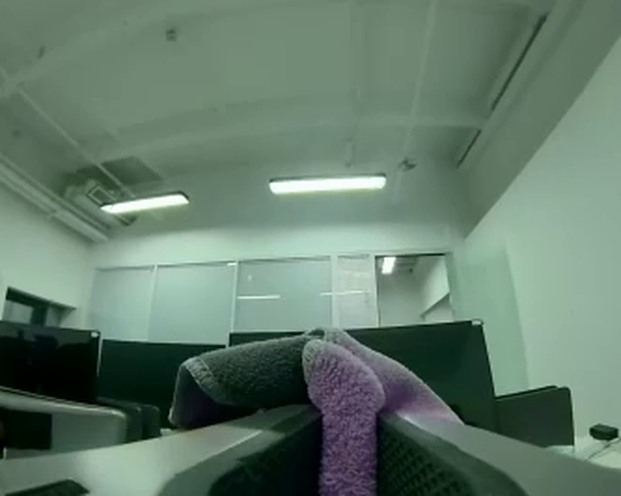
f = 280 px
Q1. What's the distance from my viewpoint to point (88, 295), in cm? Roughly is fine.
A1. Depth: 401 centimetres.

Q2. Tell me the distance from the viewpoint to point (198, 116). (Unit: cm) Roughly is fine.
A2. Roughly 323 centimetres.

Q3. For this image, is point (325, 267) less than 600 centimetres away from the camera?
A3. yes

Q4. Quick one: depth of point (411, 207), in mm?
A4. I'd say 3696 millimetres.

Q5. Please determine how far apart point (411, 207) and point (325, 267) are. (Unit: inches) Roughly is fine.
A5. Roughly 56 inches in a straight line.

